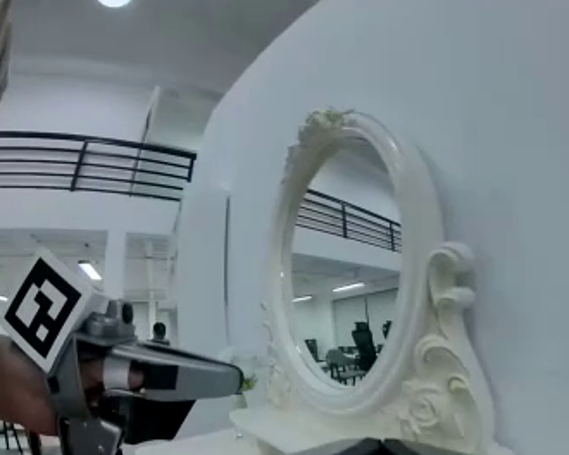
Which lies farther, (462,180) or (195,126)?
(195,126)

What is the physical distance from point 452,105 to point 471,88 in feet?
0.15

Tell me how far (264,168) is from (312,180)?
44.5cm

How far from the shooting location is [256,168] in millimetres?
1282

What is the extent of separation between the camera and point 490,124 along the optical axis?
33.1 cm

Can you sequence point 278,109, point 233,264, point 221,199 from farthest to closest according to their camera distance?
point 221,199 > point 233,264 > point 278,109

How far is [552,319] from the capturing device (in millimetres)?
186

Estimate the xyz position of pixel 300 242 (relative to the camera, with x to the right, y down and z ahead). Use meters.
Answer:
(0.046, 0.041, 0.781)

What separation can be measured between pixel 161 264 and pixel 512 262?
185.93 inches

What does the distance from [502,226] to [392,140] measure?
0.25 meters

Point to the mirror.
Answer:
(345, 269)

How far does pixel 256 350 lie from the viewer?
0.82 metres

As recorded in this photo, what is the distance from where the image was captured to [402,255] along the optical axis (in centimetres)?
37.6

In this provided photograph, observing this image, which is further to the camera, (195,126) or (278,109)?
(195,126)

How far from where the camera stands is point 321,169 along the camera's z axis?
29.84 inches

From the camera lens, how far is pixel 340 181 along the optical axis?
66.7 cm

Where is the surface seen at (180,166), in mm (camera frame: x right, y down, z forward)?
(-1422, -855, 3823)

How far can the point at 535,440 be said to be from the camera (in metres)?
0.14
